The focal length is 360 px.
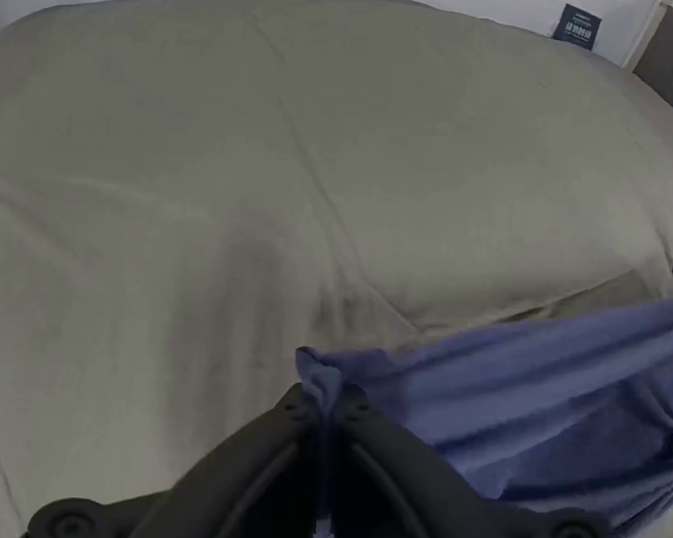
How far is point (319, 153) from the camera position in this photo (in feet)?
1.225

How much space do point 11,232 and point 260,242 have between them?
0.909 ft

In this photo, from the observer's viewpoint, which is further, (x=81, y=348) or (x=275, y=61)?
(x=275, y=61)

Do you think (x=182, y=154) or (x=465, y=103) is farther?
(x=465, y=103)

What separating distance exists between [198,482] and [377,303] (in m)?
0.242

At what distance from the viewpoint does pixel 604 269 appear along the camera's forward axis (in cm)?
35.6

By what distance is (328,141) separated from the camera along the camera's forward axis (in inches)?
15.16

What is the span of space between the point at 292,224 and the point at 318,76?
267mm

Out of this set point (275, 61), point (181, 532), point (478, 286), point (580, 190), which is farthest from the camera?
point (275, 61)

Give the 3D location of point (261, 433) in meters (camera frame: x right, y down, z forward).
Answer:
(-0.019, 0.042, 0.083)

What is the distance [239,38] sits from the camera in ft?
1.647

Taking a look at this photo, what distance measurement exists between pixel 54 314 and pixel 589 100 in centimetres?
95.1

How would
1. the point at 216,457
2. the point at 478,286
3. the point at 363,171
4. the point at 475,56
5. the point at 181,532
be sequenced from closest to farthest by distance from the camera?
the point at 181,532 < the point at 216,457 < the point at 478,286 < the point at 363,171 < the point at 475,56

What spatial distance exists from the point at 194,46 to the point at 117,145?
0.850ft

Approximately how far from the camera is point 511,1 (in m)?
0.758

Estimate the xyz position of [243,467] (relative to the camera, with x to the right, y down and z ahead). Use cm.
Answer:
(-2.0, 4.4, 7.0)

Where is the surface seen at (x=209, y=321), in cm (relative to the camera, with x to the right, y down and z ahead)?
(-10.0, 4.3, 27.0)

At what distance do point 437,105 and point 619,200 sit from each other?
1.050 ft

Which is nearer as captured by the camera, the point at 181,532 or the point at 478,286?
the point at 181,532

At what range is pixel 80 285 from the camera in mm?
263

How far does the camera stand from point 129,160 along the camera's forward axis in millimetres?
333

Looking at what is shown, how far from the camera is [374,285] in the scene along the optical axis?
1.000 feet

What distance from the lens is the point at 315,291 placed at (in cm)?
29.5
